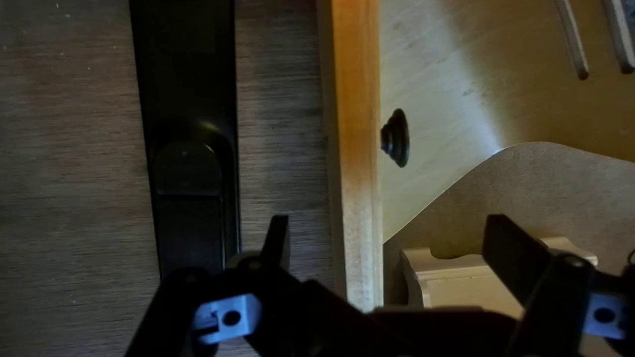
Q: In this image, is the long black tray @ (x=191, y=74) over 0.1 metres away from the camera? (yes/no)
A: yes
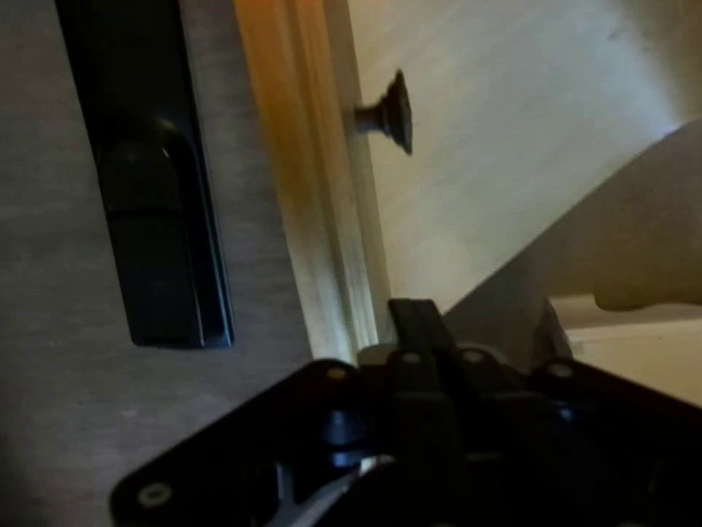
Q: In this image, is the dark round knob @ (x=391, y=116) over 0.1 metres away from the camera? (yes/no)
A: yes
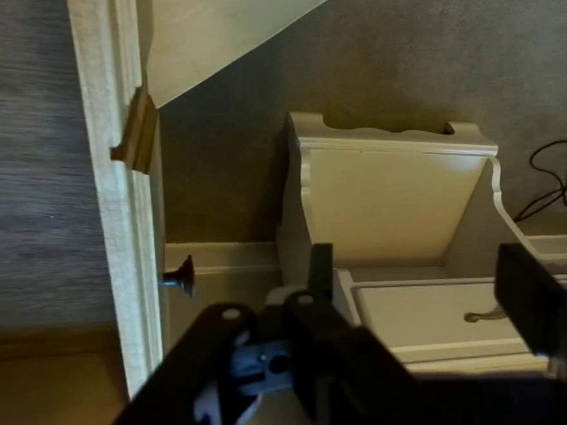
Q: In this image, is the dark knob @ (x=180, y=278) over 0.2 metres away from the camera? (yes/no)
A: yes
